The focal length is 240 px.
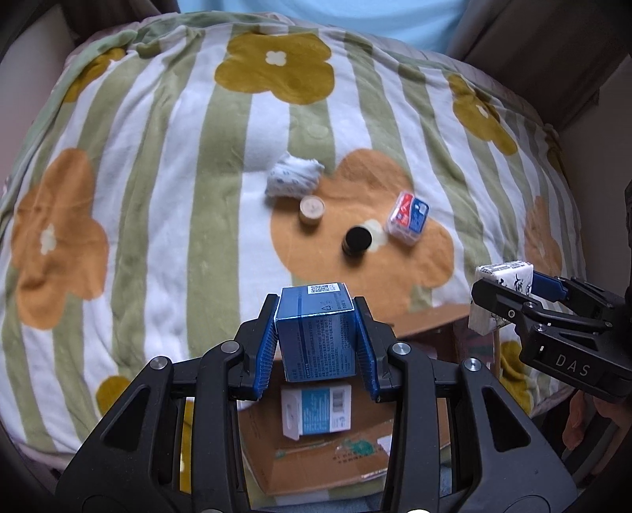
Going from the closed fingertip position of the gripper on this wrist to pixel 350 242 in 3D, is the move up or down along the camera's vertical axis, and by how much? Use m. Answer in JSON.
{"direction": "up", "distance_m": 0.038}

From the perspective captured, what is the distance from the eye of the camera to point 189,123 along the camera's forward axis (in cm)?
31.7

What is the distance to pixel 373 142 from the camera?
15.33 inches

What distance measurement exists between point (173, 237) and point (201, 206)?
6.0 cm

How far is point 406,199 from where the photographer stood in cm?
35.7

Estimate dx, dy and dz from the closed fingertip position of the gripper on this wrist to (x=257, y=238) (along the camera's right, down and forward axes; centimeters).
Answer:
(-7.7, -4.4, 18.9)

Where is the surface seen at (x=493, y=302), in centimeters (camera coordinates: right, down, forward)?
(10.5, 3.4, 11.3)

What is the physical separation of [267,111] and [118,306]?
0.39 meters

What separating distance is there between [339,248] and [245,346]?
0.861 ft

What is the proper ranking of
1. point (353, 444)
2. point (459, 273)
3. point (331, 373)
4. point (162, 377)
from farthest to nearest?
point (459, 273), point (353, 444), point (331, 373), point (162, 377)

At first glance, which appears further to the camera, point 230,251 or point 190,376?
point 230,251

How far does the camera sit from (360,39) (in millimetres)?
453

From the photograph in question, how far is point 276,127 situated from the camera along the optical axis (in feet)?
1.18

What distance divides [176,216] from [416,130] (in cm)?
45.8

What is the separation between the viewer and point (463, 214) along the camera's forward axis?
0.38 metres

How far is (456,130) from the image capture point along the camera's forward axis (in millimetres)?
452

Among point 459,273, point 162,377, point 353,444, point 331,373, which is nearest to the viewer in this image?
point 162,377

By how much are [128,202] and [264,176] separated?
0.726ft

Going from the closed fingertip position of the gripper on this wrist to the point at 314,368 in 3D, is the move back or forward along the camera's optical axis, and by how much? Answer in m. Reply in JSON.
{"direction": "back", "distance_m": 0.030}

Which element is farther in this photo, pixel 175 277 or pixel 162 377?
pixel 175 277

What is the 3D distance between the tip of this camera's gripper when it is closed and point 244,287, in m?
0.19

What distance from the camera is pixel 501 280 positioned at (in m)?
0.12

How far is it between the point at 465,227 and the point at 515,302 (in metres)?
0.31

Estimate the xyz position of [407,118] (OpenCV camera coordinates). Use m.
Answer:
(0.188, -0.260, 0.430)

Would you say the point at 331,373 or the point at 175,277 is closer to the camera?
the point at 331,373

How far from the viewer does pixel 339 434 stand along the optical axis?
10.14 inches

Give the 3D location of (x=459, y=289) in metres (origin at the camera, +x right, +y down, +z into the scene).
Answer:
(0.228, 0.070, 0.335)
